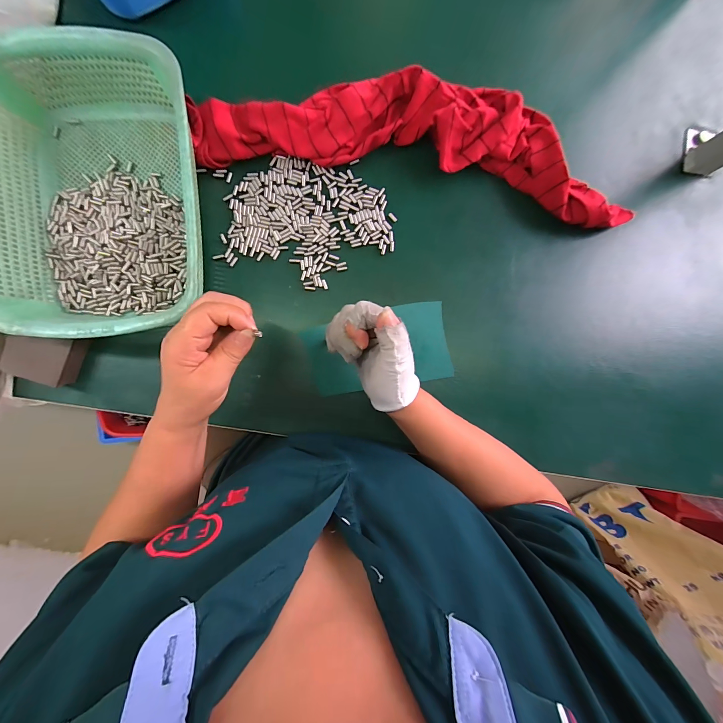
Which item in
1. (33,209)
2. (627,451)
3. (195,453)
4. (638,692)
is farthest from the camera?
(627,451)

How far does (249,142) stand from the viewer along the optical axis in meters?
0.388

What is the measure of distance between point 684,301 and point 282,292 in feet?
1.731

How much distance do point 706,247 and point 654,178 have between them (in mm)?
118

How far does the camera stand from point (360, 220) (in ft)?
1.343

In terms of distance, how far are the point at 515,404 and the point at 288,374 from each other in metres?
0.309

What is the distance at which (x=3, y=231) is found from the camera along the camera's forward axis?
13.35 inches

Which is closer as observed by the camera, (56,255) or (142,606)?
(142,606)

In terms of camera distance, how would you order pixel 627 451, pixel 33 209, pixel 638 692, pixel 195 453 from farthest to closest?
pixel 627 451, pixel 33 209, pixel 195 453, pixel 638 692

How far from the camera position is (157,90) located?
0.365 metres

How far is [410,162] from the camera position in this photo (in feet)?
1.347

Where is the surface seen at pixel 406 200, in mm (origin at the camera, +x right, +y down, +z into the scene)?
(59, -209, 409)

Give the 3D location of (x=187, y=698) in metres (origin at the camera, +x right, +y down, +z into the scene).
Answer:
(-0.078, 0.151, 0.141)

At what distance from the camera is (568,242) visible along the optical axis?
16.84 inches

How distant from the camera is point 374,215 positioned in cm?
41.0

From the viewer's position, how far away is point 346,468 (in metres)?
0.270

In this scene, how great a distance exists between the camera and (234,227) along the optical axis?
40.2 cm

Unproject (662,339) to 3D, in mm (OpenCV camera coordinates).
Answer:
(400, -29, 417)

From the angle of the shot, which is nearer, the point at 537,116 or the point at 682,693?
the point at 682,693

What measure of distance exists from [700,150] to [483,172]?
0.899 ft

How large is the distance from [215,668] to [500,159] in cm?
53.4

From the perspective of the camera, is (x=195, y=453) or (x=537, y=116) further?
(x=537, y=116)

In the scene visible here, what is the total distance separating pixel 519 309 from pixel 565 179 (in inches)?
6.21
